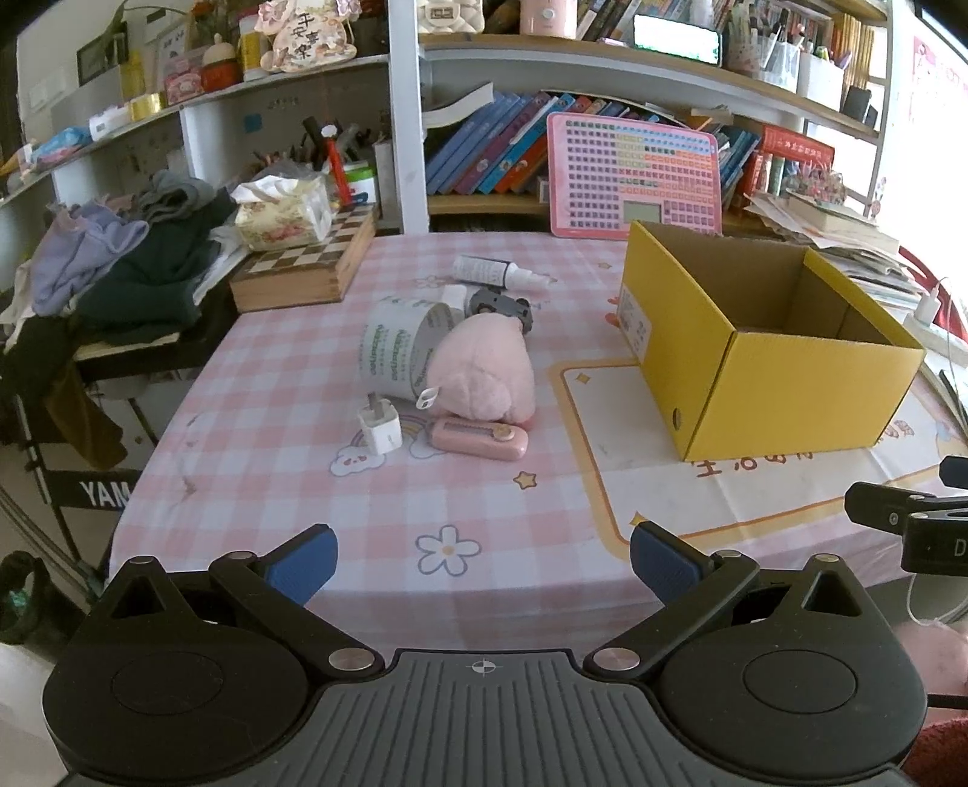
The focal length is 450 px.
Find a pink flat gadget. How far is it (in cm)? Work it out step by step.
Location: (478, 439)
Endpoints: (429, 430), (527, 446)
Size in the image = √((527 − 429)² + (446 − 430)²) = 99 px
True size ≈ 7.2 cm
Distance = focal length × true size ÷ size in the image = 450 × 7.2 ÷ 99 = 32.7 cm
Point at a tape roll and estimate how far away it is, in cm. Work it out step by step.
Location: (402, 345)
Endpoints: (392, 395), (417, 299)
Size in the image = √((417 − 392)² + (395 − 299)²) = 99 px
True size ≈ 7.6 cm
Distance = focal length × true size ÷ size in the image = 450 × 7.6 ÷ 99 = 34.5 cm
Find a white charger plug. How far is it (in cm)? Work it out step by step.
Location: (380, 426)
Endpoints: (372, 394), (388, 452)
Size in the image = √((388 − 372)² + (452 − 394)²) = 60 px
True size ≈ 4.4 cm
Distance = focal length × true size ÷ size in the image = 450 × 4.4 ÷ 60 = 33.0 cm
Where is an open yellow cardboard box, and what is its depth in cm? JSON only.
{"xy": [780, 388], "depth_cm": 27.2}
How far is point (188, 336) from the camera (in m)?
0.46
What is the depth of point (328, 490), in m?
0.30
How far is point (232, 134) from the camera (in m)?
0.70
